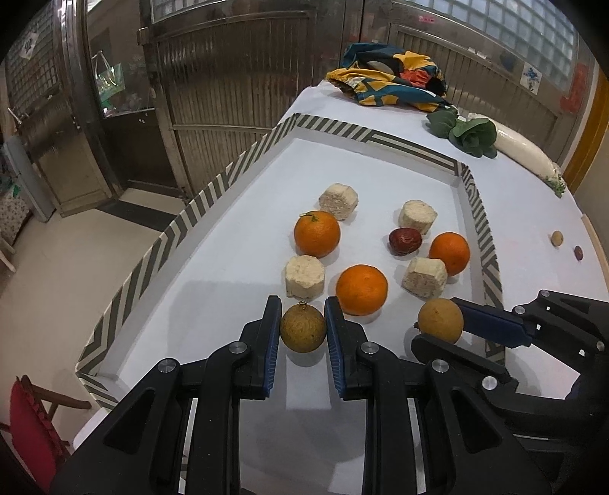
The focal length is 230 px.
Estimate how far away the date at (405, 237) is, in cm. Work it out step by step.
Actual size ≈ 2.1 cm
Edges: (405, 227), (405, 256)
Apparent size = 256 - 227 = 29 px
Distance = focal length · actual size / apparent size = 230 · 2.1 / 29 = 16.7 cm
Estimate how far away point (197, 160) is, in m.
0.961
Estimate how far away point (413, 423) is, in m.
0.099
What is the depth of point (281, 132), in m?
0.241
